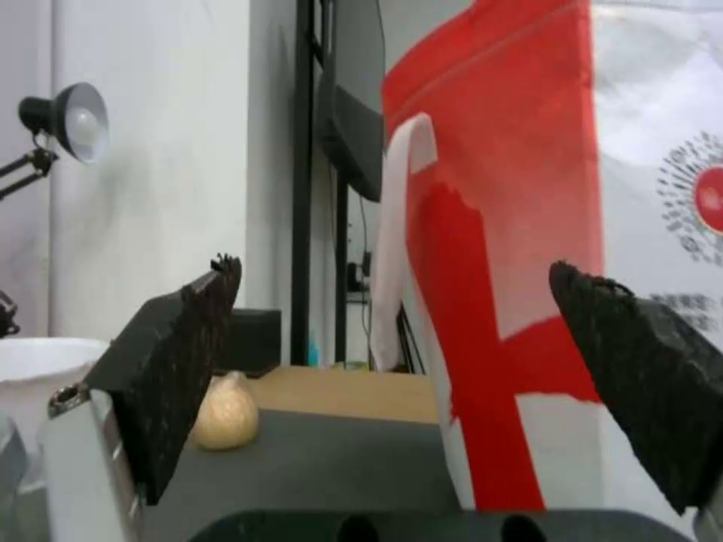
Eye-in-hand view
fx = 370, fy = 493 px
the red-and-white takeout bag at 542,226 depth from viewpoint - 0.175 meters
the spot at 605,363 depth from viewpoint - 0.098 meters
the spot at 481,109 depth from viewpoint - 0.201 meters
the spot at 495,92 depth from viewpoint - 0.196 meters
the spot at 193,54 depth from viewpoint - 0.898 meters
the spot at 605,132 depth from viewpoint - 0.165 meters
